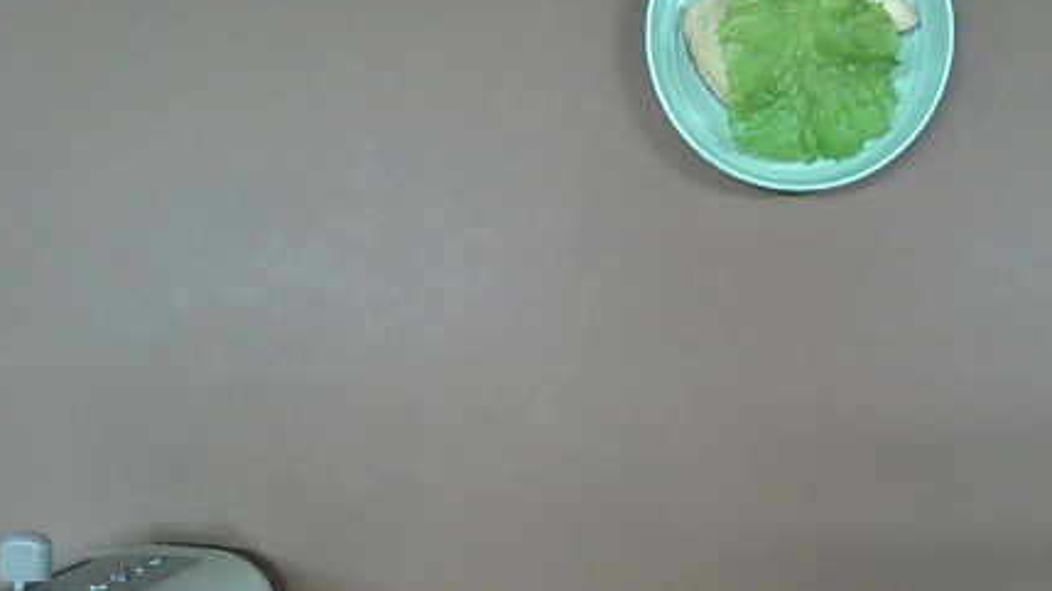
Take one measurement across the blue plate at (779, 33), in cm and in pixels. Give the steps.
Actual size ≈ 19.8 cm
Opposite edges: (648, 33), (952, 33)
Apparent size = 952 - 648 = 304 px
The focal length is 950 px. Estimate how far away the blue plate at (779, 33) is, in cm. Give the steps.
Distance = focal length × actual size / apparent size = 950 × 19.8 / 304 = 61.9 cm
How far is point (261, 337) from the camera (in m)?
0.644
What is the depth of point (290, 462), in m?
0.651
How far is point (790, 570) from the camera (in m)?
0.659
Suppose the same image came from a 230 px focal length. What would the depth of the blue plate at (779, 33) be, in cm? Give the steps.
Distance = focal length × actual size / apparent size = 230 × 19.8 / 304 = 15.0 cm
